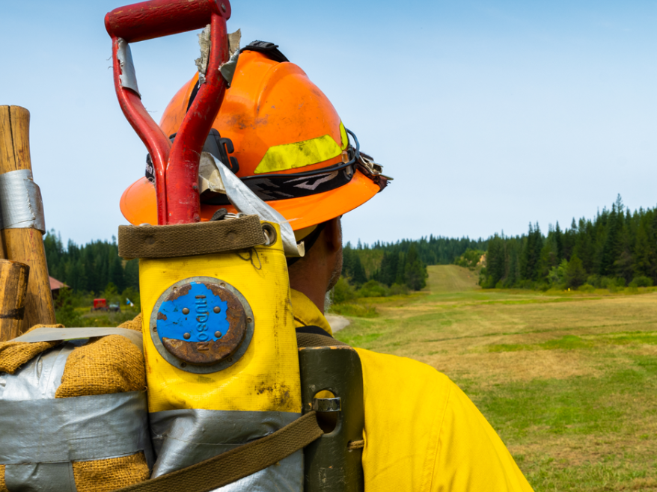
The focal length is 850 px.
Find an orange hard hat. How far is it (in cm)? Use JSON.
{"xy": [272, 144], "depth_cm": 109.8}
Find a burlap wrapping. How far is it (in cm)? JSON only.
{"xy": [90, 476], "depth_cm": 77.8}
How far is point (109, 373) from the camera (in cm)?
77.1
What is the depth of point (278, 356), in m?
0.813
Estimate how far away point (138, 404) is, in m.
0.799
